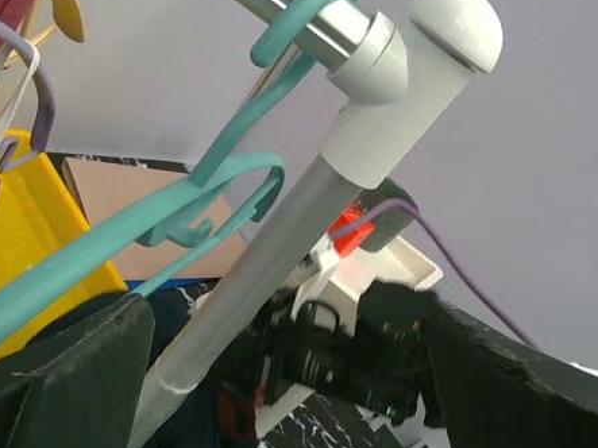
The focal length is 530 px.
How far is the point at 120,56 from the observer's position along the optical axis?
86.0 cm

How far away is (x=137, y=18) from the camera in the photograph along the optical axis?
0.823 m

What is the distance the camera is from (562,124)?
2.604ft

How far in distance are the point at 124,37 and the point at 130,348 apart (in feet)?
2.675

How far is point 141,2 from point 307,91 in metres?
0.372

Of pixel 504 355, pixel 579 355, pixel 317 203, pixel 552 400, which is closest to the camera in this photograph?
pixel 552 400

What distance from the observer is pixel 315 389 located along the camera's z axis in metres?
0.454

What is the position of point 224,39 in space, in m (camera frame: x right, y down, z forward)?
(-0.136, -0.336, 0.973)

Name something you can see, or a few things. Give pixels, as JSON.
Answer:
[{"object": "hanger", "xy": [135, 232]}]

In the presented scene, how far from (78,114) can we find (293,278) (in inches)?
24.29

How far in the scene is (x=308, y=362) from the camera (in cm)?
44.9

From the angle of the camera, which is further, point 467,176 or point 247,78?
point 247,78

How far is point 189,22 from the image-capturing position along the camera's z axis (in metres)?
0.892

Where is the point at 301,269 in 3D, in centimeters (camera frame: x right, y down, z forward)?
(0.2, 3.9, 45.4)

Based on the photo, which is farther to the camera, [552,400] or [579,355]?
[579,355]

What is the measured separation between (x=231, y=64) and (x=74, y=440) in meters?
1.001

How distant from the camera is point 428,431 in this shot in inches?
37.23

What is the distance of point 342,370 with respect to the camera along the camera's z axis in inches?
17.34
